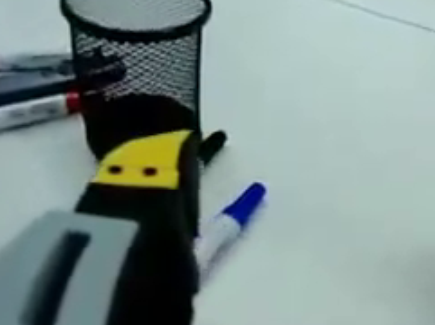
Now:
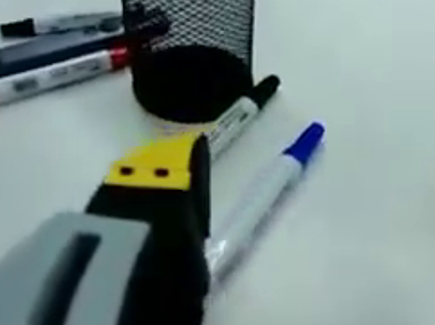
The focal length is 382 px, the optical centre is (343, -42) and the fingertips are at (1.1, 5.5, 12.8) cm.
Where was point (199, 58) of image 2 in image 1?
[150, 107]
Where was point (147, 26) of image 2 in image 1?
[103, 71]
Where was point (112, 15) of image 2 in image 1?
[69, 58]
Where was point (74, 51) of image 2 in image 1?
[32, 92]
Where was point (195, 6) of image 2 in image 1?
[142, 63]
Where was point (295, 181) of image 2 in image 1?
[232, 240]
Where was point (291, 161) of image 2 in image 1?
[230, 221]
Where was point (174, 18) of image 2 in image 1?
[126, 68]
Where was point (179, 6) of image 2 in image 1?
[127, 62]
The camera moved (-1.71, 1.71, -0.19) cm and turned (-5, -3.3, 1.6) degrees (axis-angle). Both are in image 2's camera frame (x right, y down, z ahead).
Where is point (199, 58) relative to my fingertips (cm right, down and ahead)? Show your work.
In image 1: (150, 107)
Lens distortion: too large to triangulate
Depth ≈ 17.9 cm
Right of the camera ≈ -7.3 cm
Down from the camera ≈ 5.1 cm
Offset = (right, down, depth) - fingertips = (-7.3, 5.1, 17.9) - (1.1, 5.5, 12.8) = (-8.4, -0.4, 5.1) cm
Between the fingers? no
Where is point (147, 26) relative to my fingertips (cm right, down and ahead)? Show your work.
In image 1: (103, 71)
Lens distortion: too large to triangulate
Depth ≈ 16.9 cm
Right of the camera ≈ -9.7 cm
Down from the camera ≈ 3.3 cm
Offset = (right, down, depth) - fingertips = (-9.7, 3.3, 16.9) - (1.1, 5.5, 12.8) = (-10.8, -2.2, 4.1) cm
Between the fingers? no
